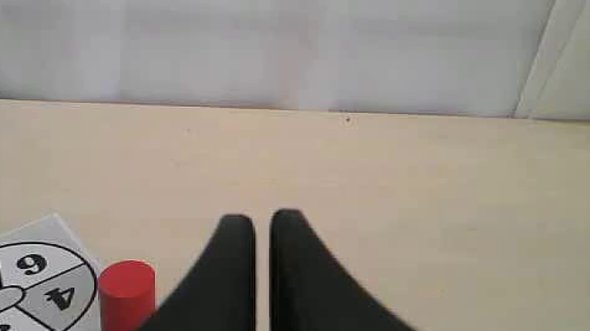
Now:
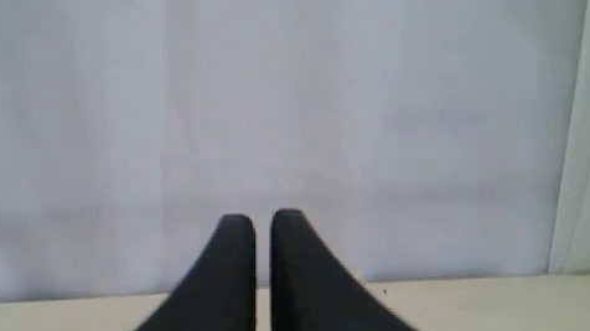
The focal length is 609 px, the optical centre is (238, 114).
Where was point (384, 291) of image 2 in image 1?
[348, 120]
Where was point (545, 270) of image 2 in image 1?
[513, 112]
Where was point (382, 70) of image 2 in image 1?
out of view
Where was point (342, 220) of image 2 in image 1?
[314, 45]
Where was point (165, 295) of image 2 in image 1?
[120, 106]
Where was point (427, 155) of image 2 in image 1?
out of view
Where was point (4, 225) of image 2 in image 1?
out of view
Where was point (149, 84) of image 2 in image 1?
out of view
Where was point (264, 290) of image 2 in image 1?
[224, 110]
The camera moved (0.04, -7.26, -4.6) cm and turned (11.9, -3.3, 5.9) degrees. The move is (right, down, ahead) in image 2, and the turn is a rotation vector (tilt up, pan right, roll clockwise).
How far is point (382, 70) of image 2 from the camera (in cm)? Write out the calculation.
Match in image 1: out of view, so can't triangulate
Depth: about 69.8 cm
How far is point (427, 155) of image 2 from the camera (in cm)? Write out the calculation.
Match in image 1: out of view, so can't triangulate
Depth: about 72.3 cm
